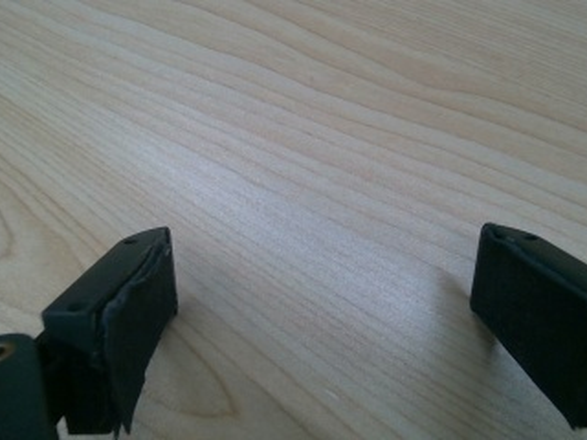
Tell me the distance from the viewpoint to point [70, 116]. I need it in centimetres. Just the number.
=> 13.8
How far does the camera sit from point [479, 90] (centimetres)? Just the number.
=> 14.7
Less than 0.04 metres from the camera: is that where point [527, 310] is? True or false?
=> False.
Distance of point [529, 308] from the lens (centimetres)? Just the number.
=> 7.5
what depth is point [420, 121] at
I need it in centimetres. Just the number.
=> 13.9
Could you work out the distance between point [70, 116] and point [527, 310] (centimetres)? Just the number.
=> 14.7
